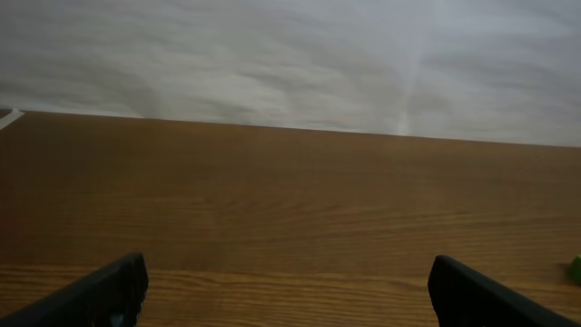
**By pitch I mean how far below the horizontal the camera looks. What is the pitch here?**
30 degrees

